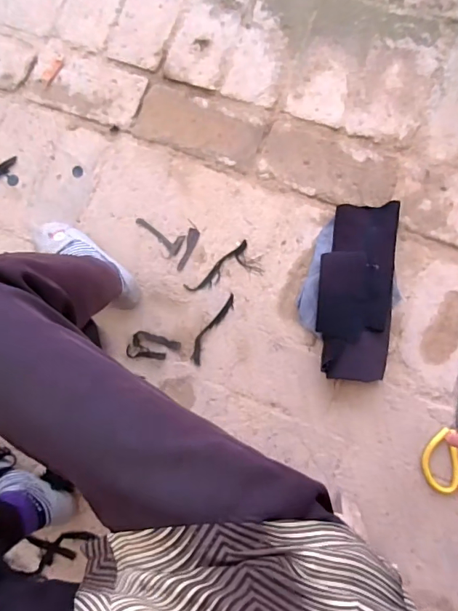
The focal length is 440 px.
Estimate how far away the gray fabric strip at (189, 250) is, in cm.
80.5
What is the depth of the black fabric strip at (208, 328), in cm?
79.7
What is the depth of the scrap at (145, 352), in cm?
80.9
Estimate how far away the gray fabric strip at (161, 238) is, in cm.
81.3
